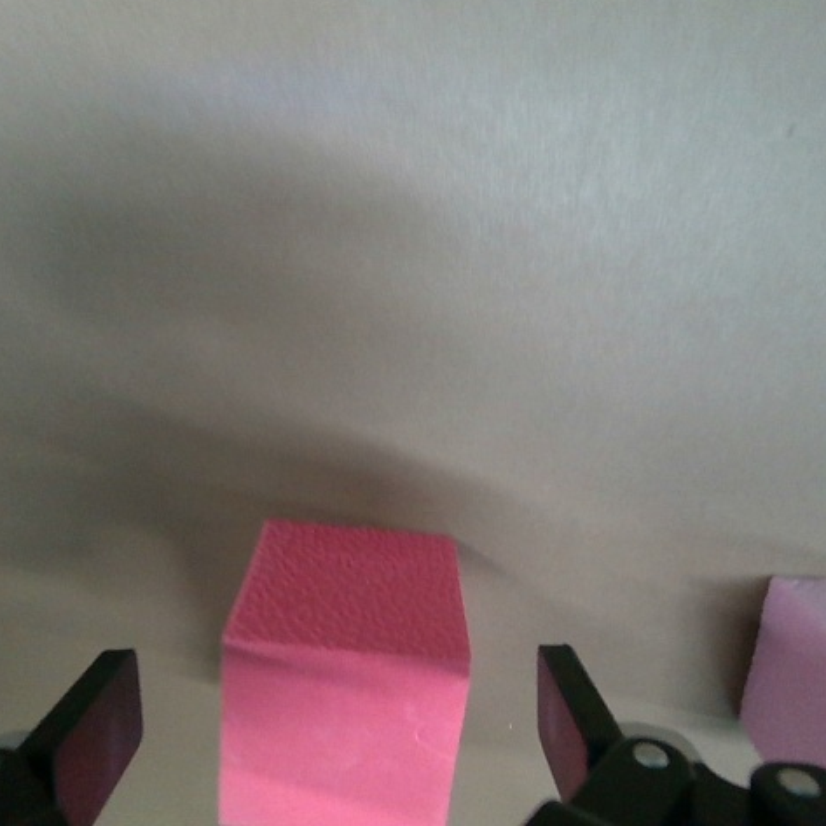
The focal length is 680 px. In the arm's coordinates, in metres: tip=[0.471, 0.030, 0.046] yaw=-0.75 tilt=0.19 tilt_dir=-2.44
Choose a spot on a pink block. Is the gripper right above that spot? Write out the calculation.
Pink block: at (348, 643)
Where the gripper would land: (340, 655)
Gap right in the picture ≈ 0.003 m
Gap up in the picture ≈ 0.007 m
Picture right, in the arm's axes = (cos(yaw), sin(yaw)) = (cos(-0.75), sin(-0.75)) = (0.732, -0.682)
Picture up, in the arm's axes = (-sin(yaw), cos(yaw)) = (0.682, 0.732)
Move = gap right × picture right + gap up × picture up = 0.003 × (0.732, -0.682) + 0.007 × (0.682, 0.732) = (0.007, 0.003) m
New position = tip + move = (0.471, 0.030) + (0.007, 0.003) = (0.478, 0.033) m
Length of the move = √(0.007² + 0.003²) = 0.008 m
Lined up (within 0.02 m)? 0.008 < 0.02, so yes
